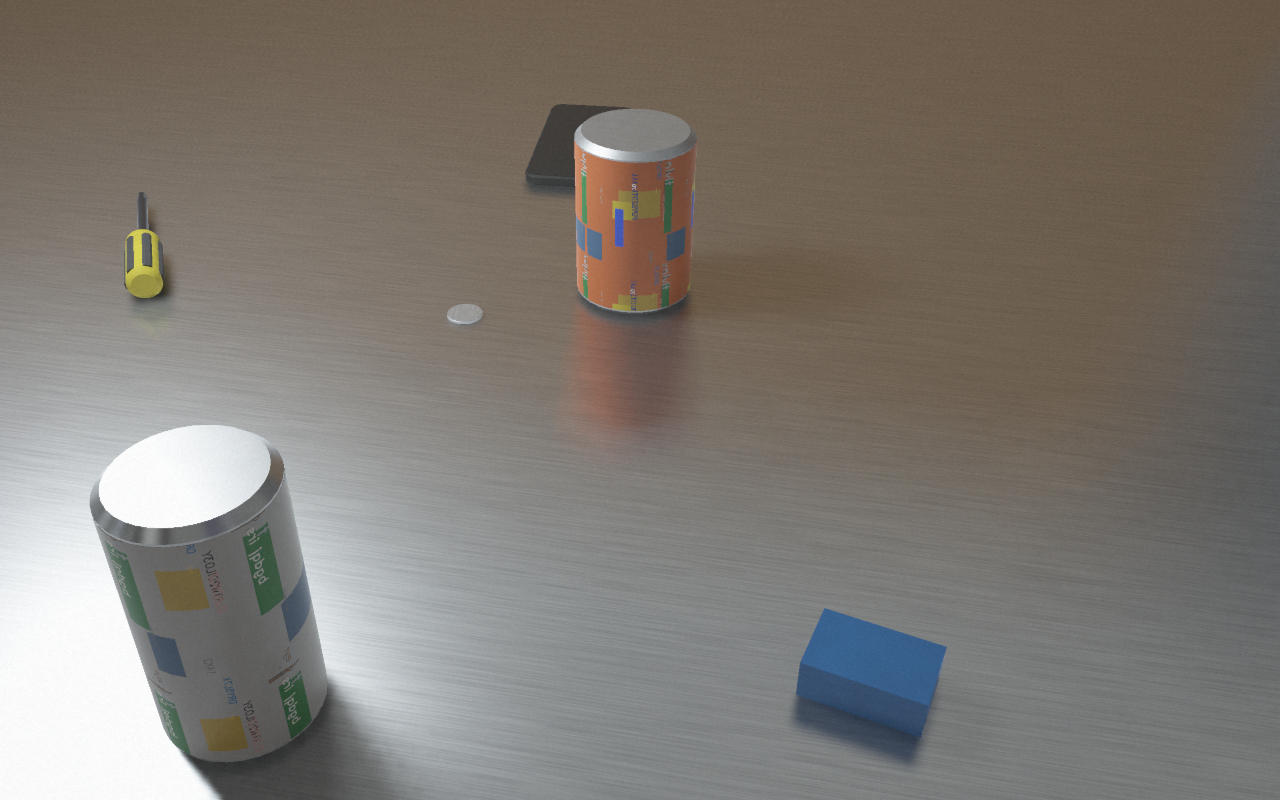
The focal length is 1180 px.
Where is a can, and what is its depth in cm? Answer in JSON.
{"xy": [213, 588], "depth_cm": 40.8}
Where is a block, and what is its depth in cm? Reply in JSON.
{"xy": [871, 671], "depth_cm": 48.1}
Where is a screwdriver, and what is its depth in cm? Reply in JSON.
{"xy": [143, 256], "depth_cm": 75.0}
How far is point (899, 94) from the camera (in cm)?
106.3
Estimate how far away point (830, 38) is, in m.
1.186
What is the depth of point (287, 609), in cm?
43.9
